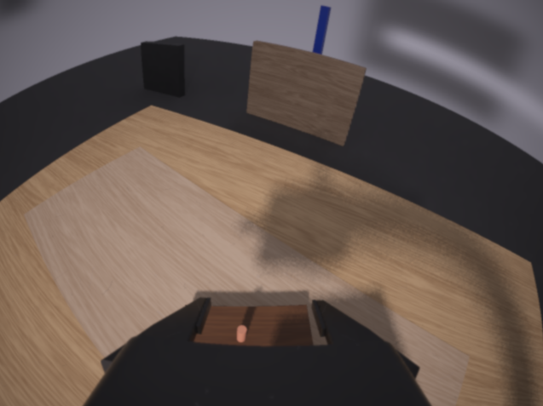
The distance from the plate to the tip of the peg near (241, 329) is 2.2 cm.
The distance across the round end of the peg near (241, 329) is 0.7 cm.
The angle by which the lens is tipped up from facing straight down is 47°.
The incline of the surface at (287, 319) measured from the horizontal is 0°.
